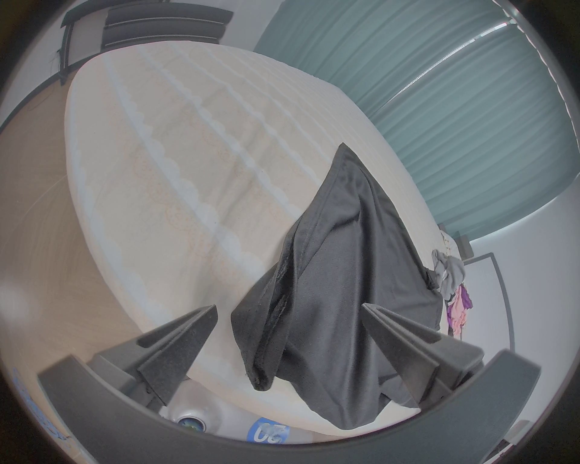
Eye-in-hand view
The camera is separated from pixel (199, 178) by 12.2 cm.
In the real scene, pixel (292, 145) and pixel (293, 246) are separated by 15.9 cm, point to point.
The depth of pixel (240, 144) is 16.0 cm.
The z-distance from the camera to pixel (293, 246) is 13.8 cm.
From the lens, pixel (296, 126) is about 24.4 cm away.
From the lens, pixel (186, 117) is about 13.2 cm away.
